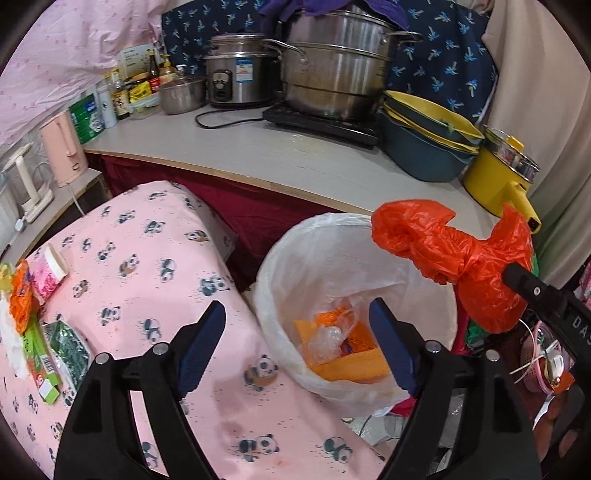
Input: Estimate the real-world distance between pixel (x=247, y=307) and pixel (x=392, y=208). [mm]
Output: around 187 mm
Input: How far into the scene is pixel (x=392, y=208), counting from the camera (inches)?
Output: around 5.4 in
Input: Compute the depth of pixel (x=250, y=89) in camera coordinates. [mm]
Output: around 574 mm
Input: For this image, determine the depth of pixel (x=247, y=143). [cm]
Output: around 44.4 cm
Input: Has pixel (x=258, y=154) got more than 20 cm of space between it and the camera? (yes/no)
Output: yes
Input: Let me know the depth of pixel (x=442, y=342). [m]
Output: around 0.208 m
